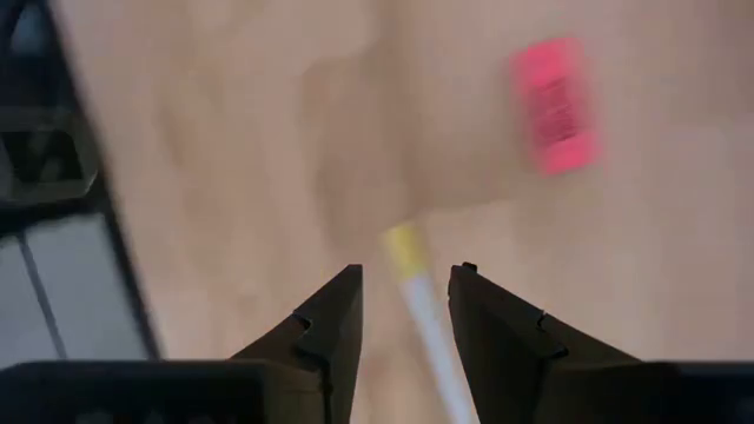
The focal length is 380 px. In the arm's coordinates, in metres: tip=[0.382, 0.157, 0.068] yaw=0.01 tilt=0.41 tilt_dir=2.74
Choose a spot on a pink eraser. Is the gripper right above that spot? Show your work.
Pink eraser: at (554, 105)
Going straight down, the gripper lands at: (456, 225)
Offset right in the image ≈ 0.037 m
Offset up in the image ≈ 0.053 m
Image right, in the arm's axes = (cos(yaw), sin(yaw)) = (cos(0.01), sin(0.01)) = (1.000, 0.010)
Image up, in the arm's axes = (-sin(yaw), cos(yaw)) = (-0.010, 1.000)
Move = offset right · image right + offset up · image up = 0.037 · (1.000, 0.010) + 0.053 · (-0.010, 1.000) = (0.036, 0.053) m
Goal = tip + move = (0.382, 0.157) + (0.036, 0.053) = (0.418, 0.210) m
Length of the move = √(0.036² + 0.053²) = 0.064 m
Lined up (within 0.02 m)? 0.064 ≥ 0.02, so no
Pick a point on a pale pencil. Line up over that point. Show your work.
Pale pencil: at (421, 309)
Going straight down, the gripper lands at: (456, 225)
Offset right in the image ≈ -0.015 m
Offset up in the image ≈ -0.044 m
Image right, in the arm's axes = (cos(yaw), sin(yaw)) = (cos(0.01), sin(0.01)) = (1.000, 0.010)
Image up, in the arm's axes = (-sin(yaw), cos(yaw)) = (-0.010, 1.000)
Move = offset right · image right + offset up · image up = -0.015 · (1.000, 0.010) + (-0.044) · (-0.010, 1.000) = (-0.015, -0.044) m
Goal = tip + move = (0.382, 0.157) + (-0.015, -0.044) = (0.367, 0.113) m
Length of the move = √((-0.015)² + (-0.044)²) = 0.046 m
Lined up before the move (within 0.02 m)? 0.046 ≥ 0.02, so no
